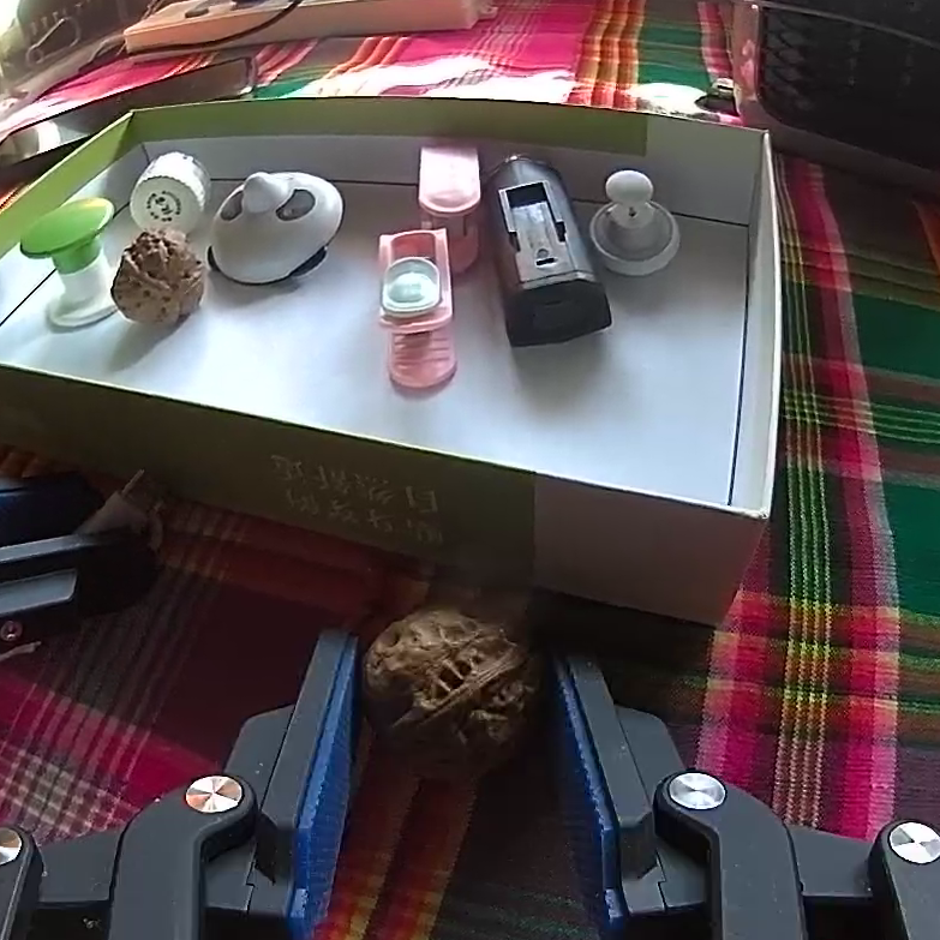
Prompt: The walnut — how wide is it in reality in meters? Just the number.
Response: 0.026

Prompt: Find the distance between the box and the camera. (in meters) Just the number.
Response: 0.119

